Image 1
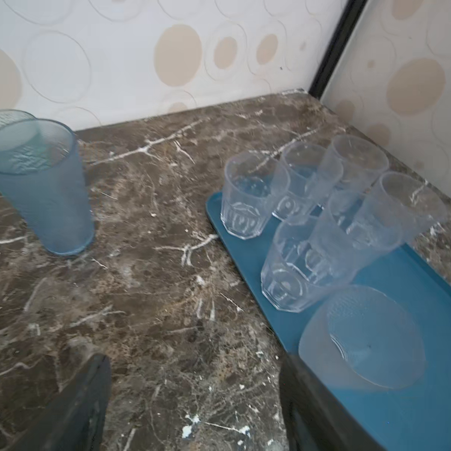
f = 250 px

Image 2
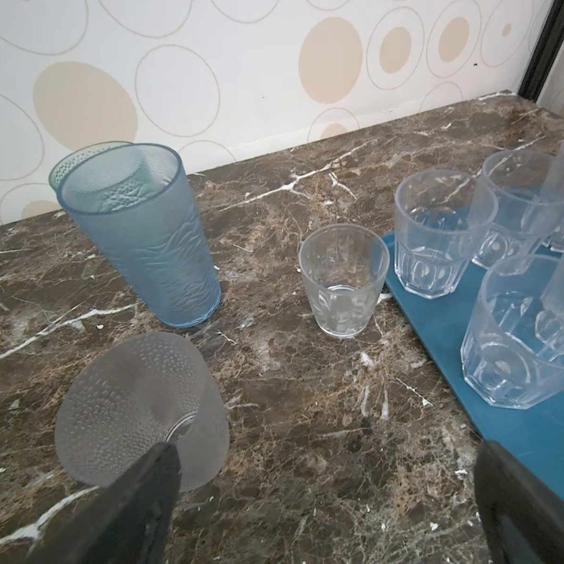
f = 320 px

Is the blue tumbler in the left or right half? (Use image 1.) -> left
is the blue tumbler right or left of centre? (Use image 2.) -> left
